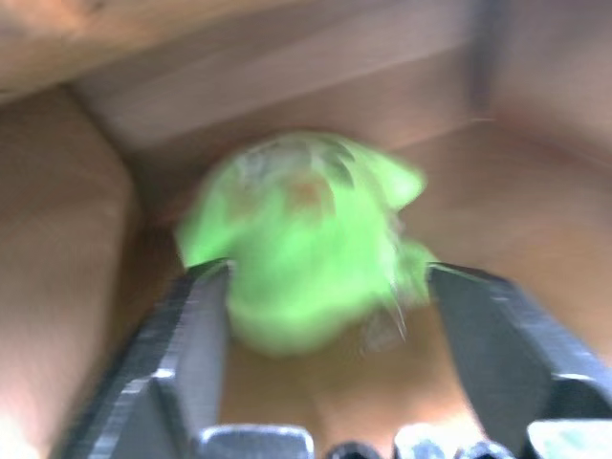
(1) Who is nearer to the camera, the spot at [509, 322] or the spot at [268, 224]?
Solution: the spot at [509, 322]
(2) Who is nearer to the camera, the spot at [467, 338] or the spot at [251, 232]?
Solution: the spot at [467, 338]
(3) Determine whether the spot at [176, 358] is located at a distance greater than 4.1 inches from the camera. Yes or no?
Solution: no
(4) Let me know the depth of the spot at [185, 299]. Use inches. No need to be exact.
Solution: 3 inches
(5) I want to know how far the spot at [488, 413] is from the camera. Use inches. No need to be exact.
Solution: 3 inches
